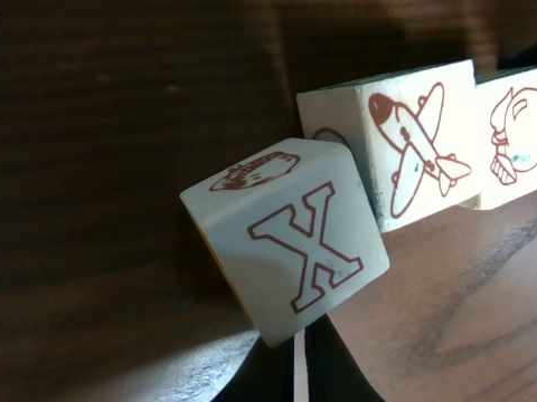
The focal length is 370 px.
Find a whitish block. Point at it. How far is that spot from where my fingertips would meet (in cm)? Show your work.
Where the fingertips would meet: pixel (296, 330), depth ≈ 9.5 cm
Whitish block: pixel (281, 212), depth ≈ 6.7 cm
Forward = object depth − fingertip depth = 6.7 − 9.5 = -2.8 cm
Right of the fingertips ≈ -0.3 cm
Down from the fingertips ≈ -3.2 cm
Distance = √(forward² + right² + down²) = √((-2.8)² + (-0.3)² + (-3.2)²) = 4.3 cm
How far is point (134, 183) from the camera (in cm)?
8.1
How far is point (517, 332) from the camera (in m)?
0.15
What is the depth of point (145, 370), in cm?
9.0
